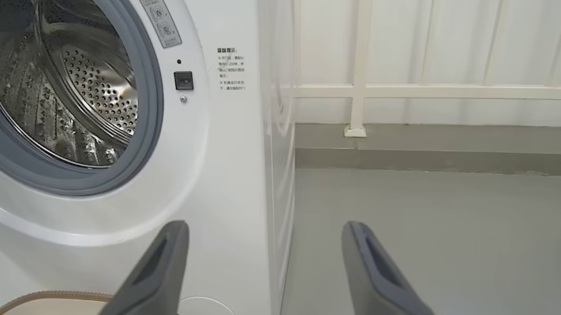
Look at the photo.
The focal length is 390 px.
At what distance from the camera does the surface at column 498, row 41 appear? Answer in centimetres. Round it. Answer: It's 117 cm away.
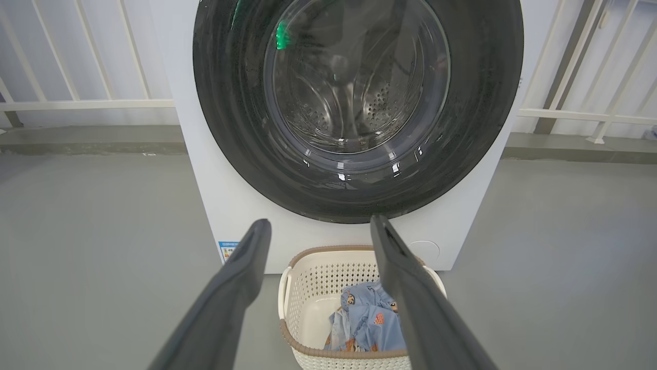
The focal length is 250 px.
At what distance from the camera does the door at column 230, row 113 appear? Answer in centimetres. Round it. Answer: It's 39 cm away.
